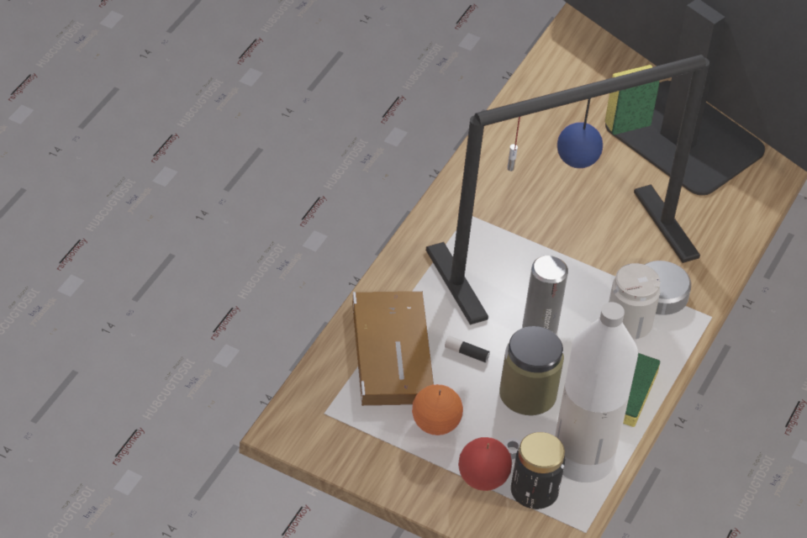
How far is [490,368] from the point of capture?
3.305 m

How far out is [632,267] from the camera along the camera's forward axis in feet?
10.902

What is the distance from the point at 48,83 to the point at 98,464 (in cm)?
103.9

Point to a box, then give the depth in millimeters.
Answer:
(391, 346), 3287 millimeters

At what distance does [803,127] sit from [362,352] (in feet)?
2.475

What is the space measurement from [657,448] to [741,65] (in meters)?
1.099

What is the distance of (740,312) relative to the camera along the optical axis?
4.604m

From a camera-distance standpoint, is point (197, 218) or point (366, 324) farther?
point (197, 218)

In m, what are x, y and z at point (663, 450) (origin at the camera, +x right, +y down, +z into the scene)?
(0.495, 0.345, 4.351)

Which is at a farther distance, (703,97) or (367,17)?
(367,17)

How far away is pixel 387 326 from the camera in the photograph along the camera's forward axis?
3.312 m

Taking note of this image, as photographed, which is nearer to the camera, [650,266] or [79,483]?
[650,266]

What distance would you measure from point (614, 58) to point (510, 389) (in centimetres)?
78.7

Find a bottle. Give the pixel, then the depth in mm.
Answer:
(596, 396), 3039 mm

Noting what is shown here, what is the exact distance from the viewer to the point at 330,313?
178.26 inches

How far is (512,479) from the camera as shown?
3136mm

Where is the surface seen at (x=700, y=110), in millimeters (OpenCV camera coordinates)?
(464, -248, 3573)

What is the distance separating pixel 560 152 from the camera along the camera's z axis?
10.776 ft

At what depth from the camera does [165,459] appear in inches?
167.51
